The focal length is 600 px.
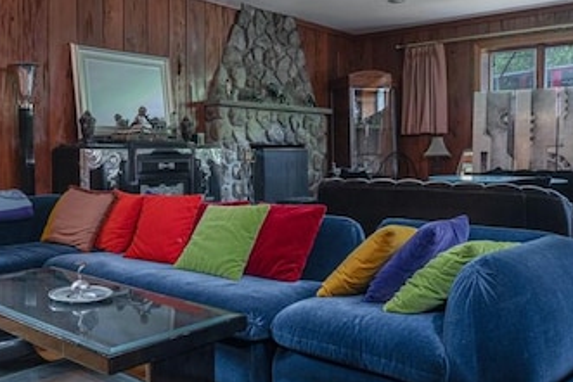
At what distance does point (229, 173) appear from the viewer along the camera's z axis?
601 cm

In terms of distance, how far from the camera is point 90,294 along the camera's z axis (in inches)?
94.8

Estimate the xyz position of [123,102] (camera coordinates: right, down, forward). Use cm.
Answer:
(-146, -79, 523)

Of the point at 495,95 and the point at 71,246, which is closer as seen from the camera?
the point at 71,246

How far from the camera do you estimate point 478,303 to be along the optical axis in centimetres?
196

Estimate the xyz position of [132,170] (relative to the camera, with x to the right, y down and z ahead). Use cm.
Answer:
(-128, -17, 483)

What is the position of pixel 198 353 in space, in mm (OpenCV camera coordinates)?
(-318, 575, 2125)

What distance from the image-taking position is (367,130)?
8.20 m

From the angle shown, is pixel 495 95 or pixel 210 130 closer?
pixel 210 130

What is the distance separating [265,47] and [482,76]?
9.26ft

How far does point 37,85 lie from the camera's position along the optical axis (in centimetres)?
463

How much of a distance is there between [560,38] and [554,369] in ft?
20.4

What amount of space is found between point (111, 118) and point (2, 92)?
96 cm

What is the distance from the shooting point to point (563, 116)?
24.2 ft

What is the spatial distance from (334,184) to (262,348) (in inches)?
93.2

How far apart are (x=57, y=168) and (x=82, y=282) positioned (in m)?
2.50

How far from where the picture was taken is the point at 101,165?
461cm

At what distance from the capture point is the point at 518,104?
25.0ft

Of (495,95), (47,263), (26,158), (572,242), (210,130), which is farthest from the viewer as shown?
(495,95)

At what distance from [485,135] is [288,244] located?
18.3ft

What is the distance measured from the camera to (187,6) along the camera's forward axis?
19.7 ft

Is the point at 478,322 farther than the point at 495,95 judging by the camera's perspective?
No

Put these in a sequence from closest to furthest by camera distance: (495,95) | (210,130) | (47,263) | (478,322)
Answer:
(478,322)
(47,263)
(210,130)
(495,95)
